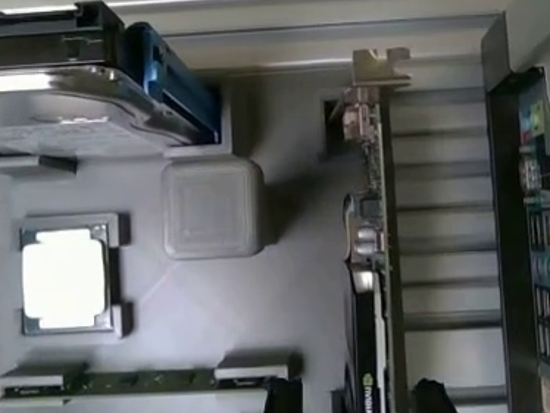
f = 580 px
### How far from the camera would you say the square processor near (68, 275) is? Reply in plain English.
Roughly 303 mm from the viewpoint.

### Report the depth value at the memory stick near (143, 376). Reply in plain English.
About 303 mm from the camera.

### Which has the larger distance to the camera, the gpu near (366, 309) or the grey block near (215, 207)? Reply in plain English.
The farther one is the gpu.

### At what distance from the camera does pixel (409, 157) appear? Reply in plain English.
Pixel (409, 157) sits about 309 mm away.

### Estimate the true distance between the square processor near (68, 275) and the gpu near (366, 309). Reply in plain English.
Straight line: 160 mm.

